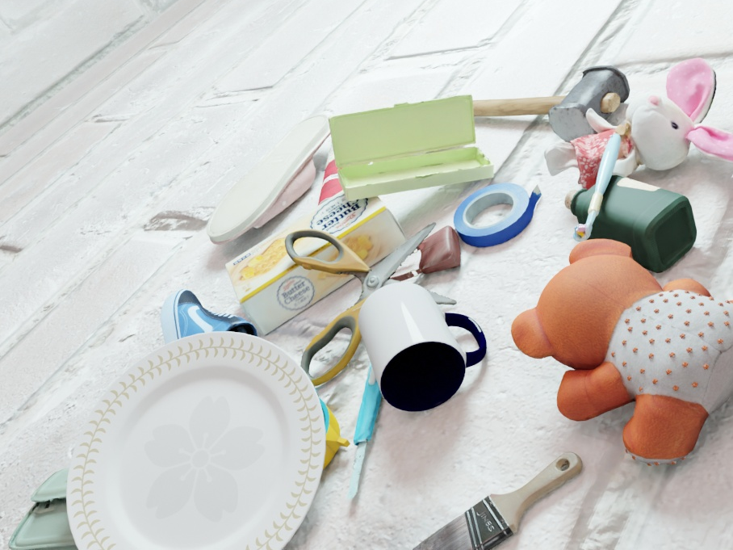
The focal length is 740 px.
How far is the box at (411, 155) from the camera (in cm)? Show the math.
Edges: (334, 159), (475, 136)
True size across the line of sight ~ 17.7 cm
Size in pixels = sqrt((475 - 334)**2 + (159 - 136)**2) = 143 px
Depth = focal length * true size / size in pixels = 740 * 17.7 / 143 = 91.6 cm
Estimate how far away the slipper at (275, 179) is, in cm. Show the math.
Edges: (212, 241), (329, 127)
True size across the line of sight ~ 24.5 cm
Size in pixels = sqrt((329 - 212)**2 + (241 - 127)**2) = 163 px
Depth = focal length * true size / size in pixels = 740 * 24.5 / 163 = 111.2 cm
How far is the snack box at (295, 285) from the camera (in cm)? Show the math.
Edges: (240, 304), (389, 210)
True size across the line of sight ~ 21.5 cm
Size in pixels = sqrt((389 - 240)**2 + (304 - 210)**2) = 176 px
Depth = focal length * true size / size in pixels = 740 * 21.5 / 176 = 90.4 cm
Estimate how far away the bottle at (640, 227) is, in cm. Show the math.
Edges: (573, 192), (686, 254)
True size across the line of sight ~ 12.3 cm
Size in pixels = sqrt((686 - 573)**2 + (254 - 192)**2) = 129 px
Depth = focal length * true size / size in pixels = 740 * 12.3 / 129 = 70.6 cm
